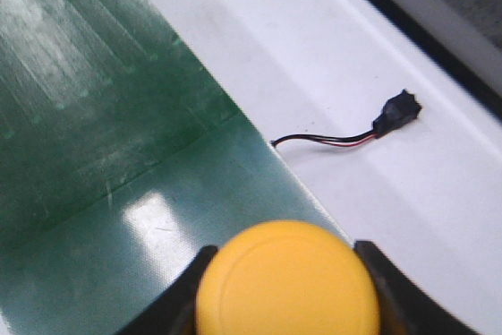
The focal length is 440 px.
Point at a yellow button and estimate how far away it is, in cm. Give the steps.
Location: (289, 311)
Opposite edges: (197, 301), (377, 301)
Apparent size = 377 - 197 = 180 px
Actual size ≈ 3.7 cm
Depth = focal length · actual size / apparent size = 440 · 3.7 / 180 = 9.0 cm
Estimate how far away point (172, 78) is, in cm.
25.7
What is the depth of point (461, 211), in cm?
30.5
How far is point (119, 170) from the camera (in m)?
0.228
